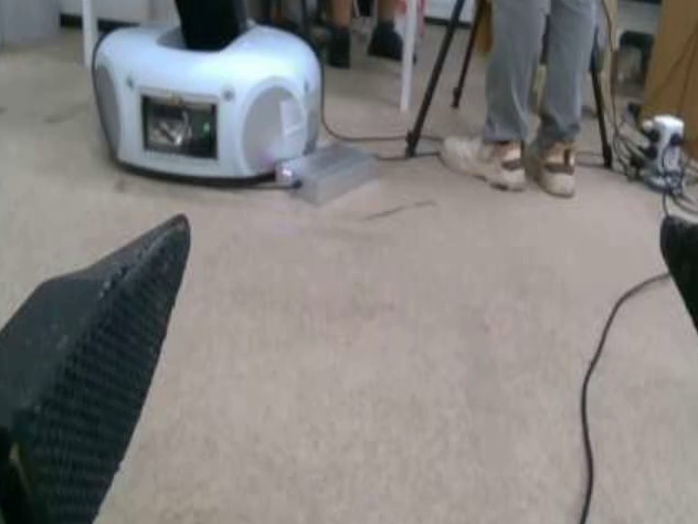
How far is the spot at (443, 484) from where the picture was taken?
64 cm

Compute the depth difference, the spot at (109, 9) minus the spot at (312, 379).
126 cm

What's the depth of the spot at (520, 248) in this frame?
112 cm

Of the spot at (619, 412) and the spot at (120, 144), which lies nearer to the camera?
the spot at (619, 412)

the spot at (205, 465) further than 100 cm from cam
Yes or no?
no

